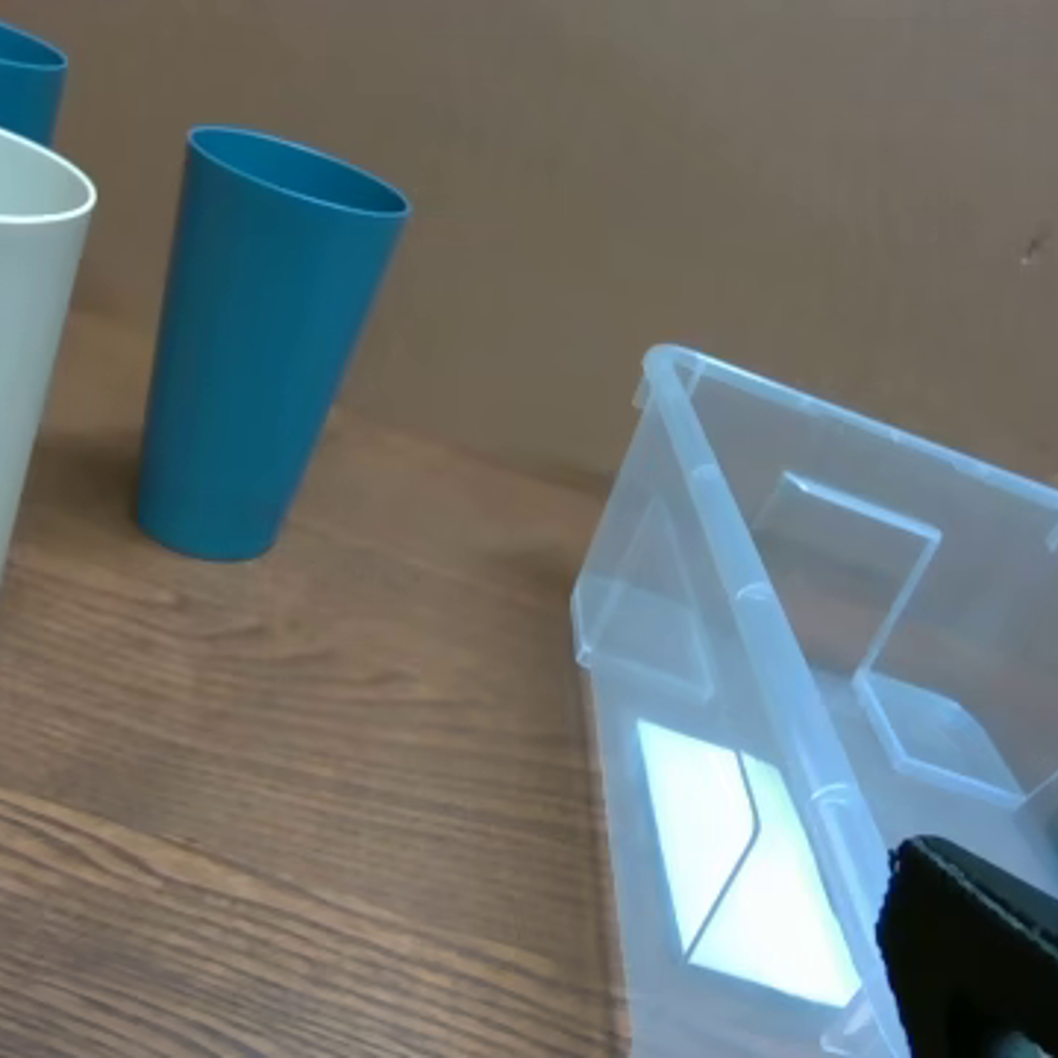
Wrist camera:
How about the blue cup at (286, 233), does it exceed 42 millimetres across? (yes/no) yes
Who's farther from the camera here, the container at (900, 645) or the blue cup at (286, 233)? the container
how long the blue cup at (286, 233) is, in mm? 180 millimetres
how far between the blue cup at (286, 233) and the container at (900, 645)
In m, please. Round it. 0.39 metres
